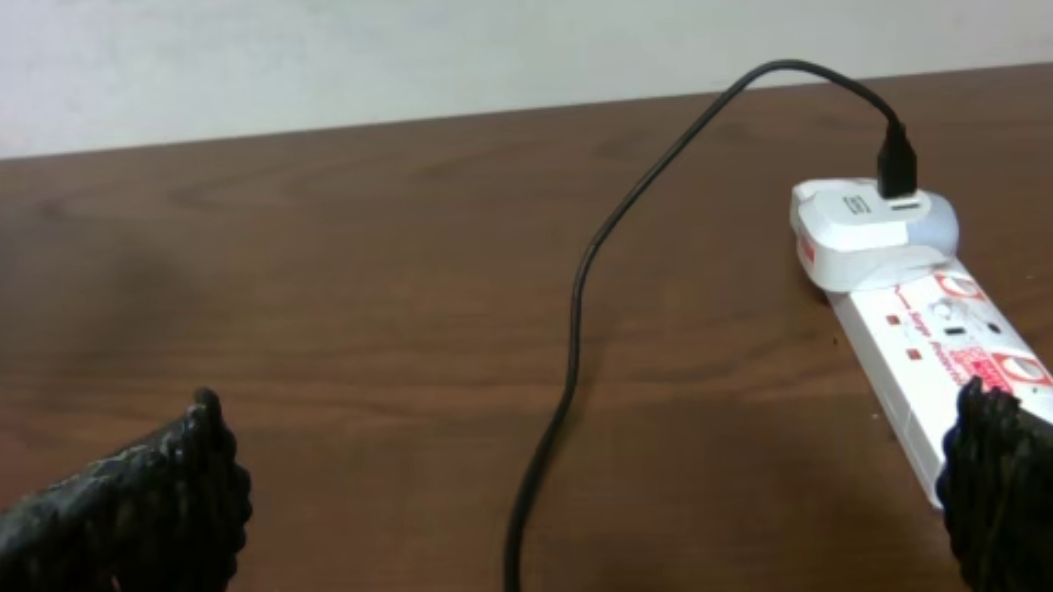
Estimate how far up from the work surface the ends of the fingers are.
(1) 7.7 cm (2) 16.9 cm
(2)
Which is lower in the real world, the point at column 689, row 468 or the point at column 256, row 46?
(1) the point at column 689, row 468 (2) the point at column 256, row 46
(1)
